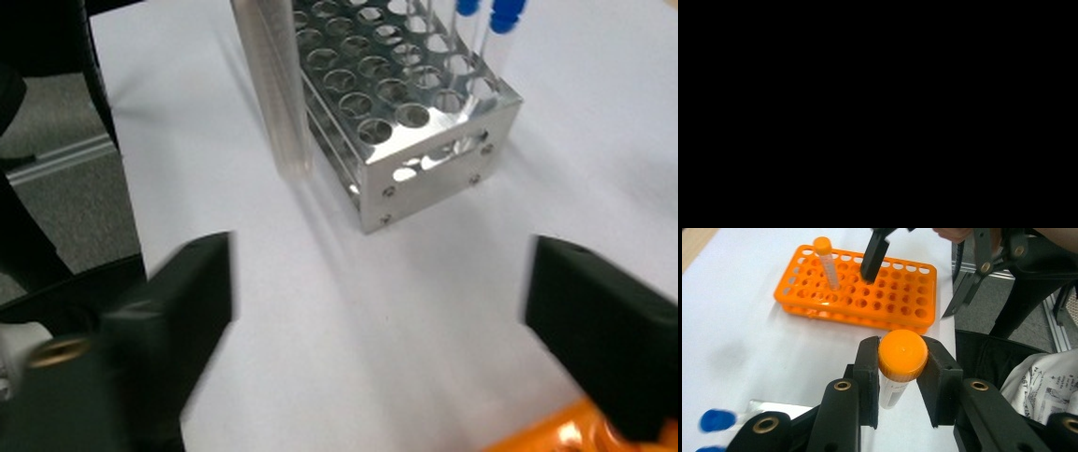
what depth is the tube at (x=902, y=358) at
8.7 centimeters.

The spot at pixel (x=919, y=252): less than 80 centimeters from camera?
Yes.

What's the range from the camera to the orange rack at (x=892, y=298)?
32.1 centimeters.

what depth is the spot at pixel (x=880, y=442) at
26.1 centimeters.

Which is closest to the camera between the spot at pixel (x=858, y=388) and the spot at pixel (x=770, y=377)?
The spot at pixel (x=858, y=388).

